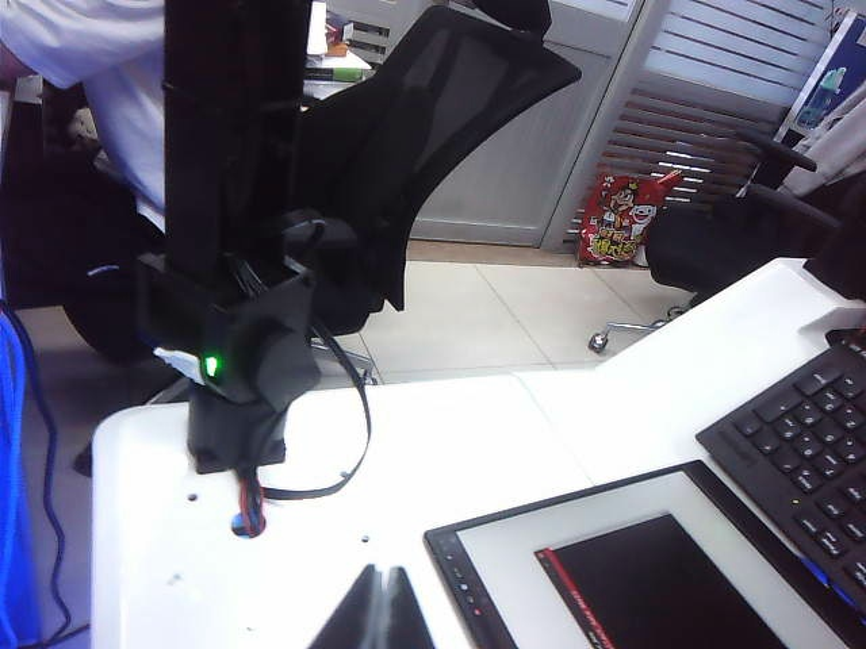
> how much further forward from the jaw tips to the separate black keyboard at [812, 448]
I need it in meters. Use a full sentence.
In the gripper's forward direction, the gap from the tips to the separate black keyboard measures 0.285 m.
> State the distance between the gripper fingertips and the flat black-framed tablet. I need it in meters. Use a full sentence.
From the end effector fingertips to the flat black-framed tablet it is 0.316 m.
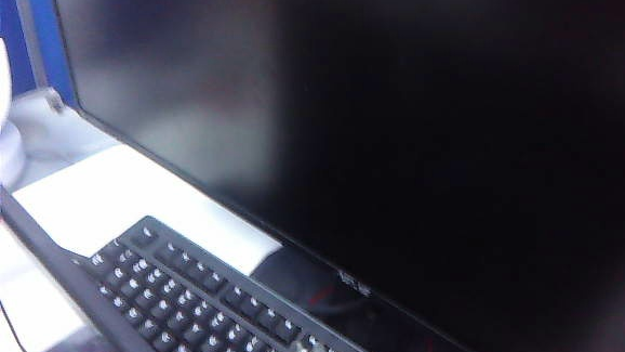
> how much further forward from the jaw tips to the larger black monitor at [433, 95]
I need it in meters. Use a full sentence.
In the gripper's forward direction, the gap from the tips to the larger black monitor at [433, 95] measures 0.149 m.
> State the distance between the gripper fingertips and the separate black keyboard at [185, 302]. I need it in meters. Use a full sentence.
From the end effector fingertips to the separate black keyboard at [185, 302] it is 0.369 m.
